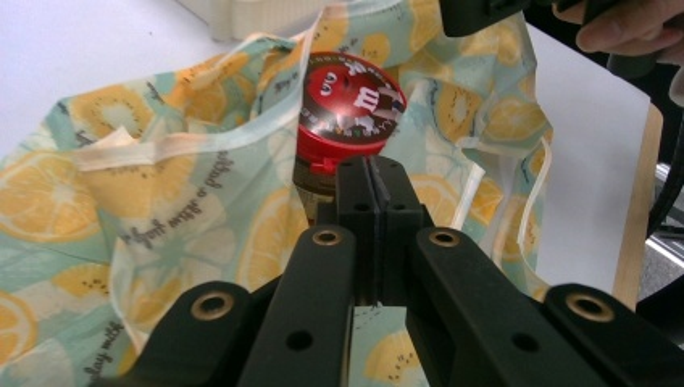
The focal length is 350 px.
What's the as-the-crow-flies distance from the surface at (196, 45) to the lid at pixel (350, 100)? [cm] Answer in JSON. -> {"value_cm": 17.3}
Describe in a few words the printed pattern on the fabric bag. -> Yellow and orange fruit slices
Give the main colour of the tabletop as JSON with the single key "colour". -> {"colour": "white"}
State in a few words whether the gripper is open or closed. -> Closed
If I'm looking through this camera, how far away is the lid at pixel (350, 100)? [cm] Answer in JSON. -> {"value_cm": 16.0}
